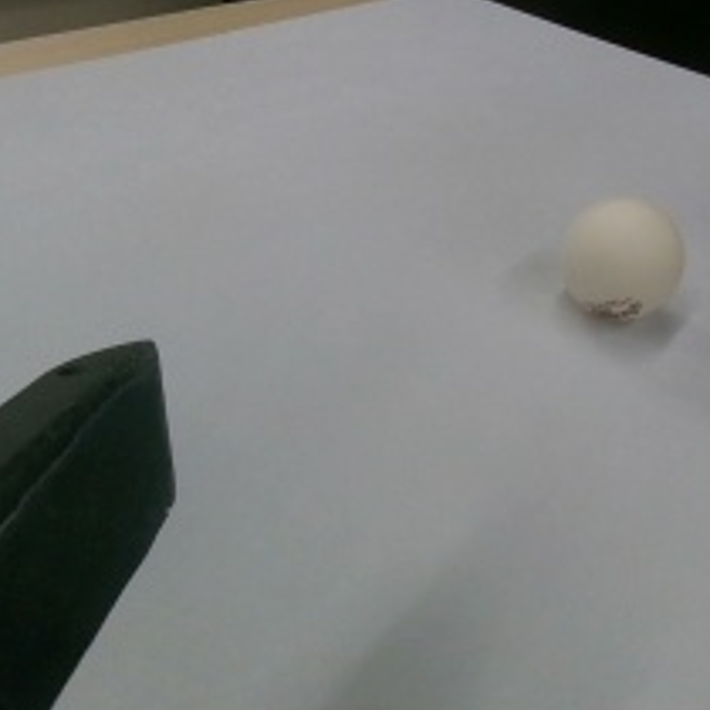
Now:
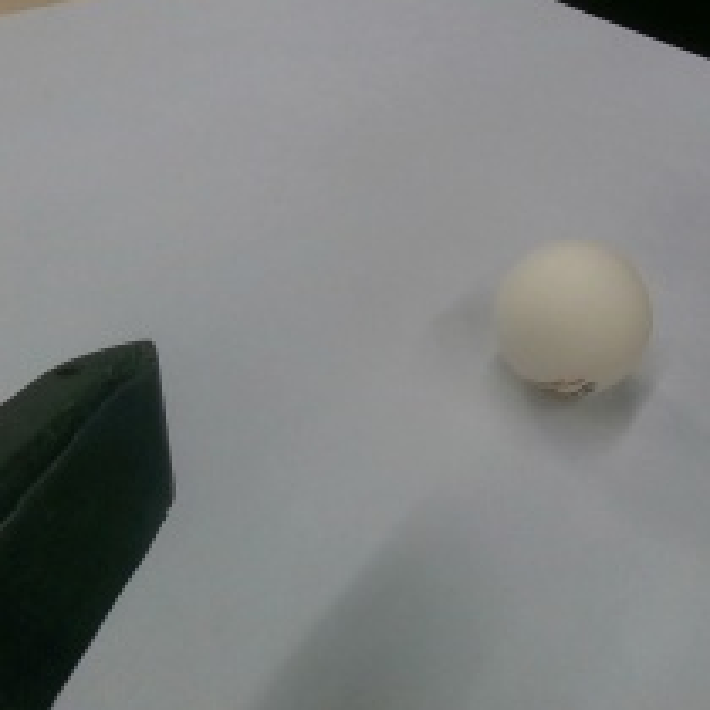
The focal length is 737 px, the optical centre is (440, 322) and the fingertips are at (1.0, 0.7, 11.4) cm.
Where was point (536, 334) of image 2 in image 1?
[593, 262]
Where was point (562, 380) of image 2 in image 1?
[615, 299]
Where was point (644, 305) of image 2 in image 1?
[679, 250]
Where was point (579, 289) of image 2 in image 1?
[627, 227]
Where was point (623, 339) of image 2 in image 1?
[663, 267]
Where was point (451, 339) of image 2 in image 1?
[520, 282]
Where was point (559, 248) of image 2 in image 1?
[610, 202]
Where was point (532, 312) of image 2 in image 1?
[589, 247]
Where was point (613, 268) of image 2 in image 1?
[656, 216]
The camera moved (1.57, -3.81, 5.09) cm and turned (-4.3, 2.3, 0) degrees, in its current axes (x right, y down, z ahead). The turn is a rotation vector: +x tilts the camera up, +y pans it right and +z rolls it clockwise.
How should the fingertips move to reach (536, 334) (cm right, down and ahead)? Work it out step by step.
Match in image 1: (593, 262)
Lens distortion: small
With the camera's turn undone = (593, 262) rotated by (4.3, -2.3, 0) degrees = (564, 207)
Disparity in y = 207 - 334 = -127 px
Pixels from centre = 207 - 322 = -115 px
Depth = (focal length · move down - pixels from centre · move ahead) / disparity = (737 · (-3.81) - (-115) · 5.09) / (-127) = (-2807.97 - (-585.35)) / (-127) = -2222.62 / (-127) = 17.5 cm
Right of the camera = (x - centre x) · depth / focal length = (536 - 440) · 17.5 / 737 = 2.3 cm
Down from the camera = (y - centre y) · depth / focal length = (334 - 322) · 17.5 / 737 = 0.3 cm
From the fingertips = (right, down, depth) - fingertips = (2.3, 0.3, 17.5) - (1.0, 0.7, 11.4) = (1.3, -0.4, 6.1) cm
Is that point where the fingertips would close? no
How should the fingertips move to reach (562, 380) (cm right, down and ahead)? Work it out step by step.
Match in image 1: (615, 299)
Lens distortion: small
With the camera's turn undone = (615, 299) rotated by (4.3, -2.3, 0) degrees = (585, 244)
Disparity in y = 244 - 380 = -136 px
Pixels from centre = 244 - 322 = -78 px
Depth = (focal length · move down - pixels from centre · move ahead) / disparity = (737 · (-3.81) - (-78) · 5.09) / (-136) = (-2807.97 - (-397.02)) / (-136) = -2410.95 / (-136) = 17.7 cm
Right of the camera = (x - centre x) · depth / focal length = (562 - 440) · 17.7 / 737 = 2.9 cm
Down from the camera = (y - centre y) · depth / focal length = (380 - 322) · 17.7 / 737 = 1.4 cm
From the fingertips = (right, down, depth) - fingertips = (2.9, 1.4, 17.7) - (1.0, 0.7, 11.4) = (1.9, 0.7, 6.3) cm
Is that point where the fingertips would close? no
